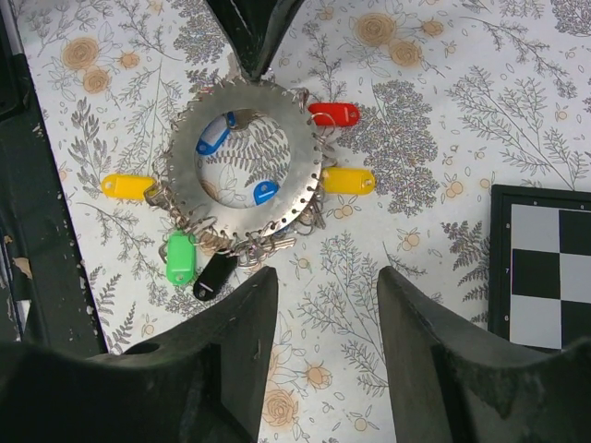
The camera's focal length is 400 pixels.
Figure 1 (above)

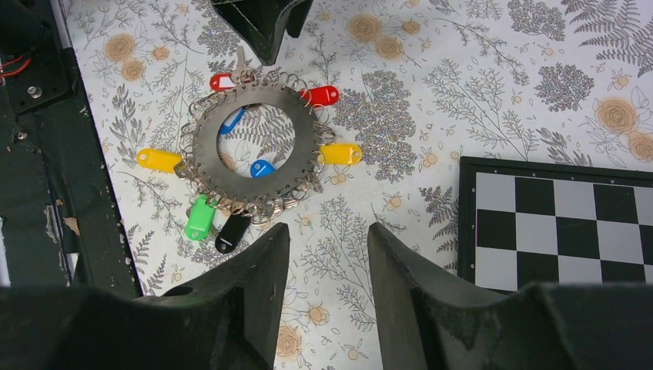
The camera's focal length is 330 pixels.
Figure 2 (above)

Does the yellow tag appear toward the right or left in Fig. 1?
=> Left
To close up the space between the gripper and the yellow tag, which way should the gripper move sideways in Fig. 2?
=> Left
